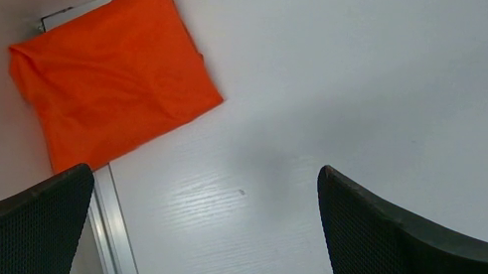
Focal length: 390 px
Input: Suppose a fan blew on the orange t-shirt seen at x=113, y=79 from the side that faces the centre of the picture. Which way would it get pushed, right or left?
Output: left
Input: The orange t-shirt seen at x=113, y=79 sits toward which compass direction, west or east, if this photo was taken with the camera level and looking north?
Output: west
